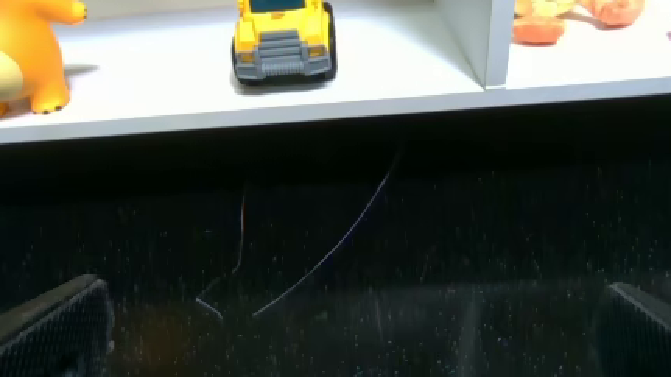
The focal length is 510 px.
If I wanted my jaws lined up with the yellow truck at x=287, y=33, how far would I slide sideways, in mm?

Left: 36 millimetres

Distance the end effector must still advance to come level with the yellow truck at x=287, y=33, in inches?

Approx. 9.2 inches

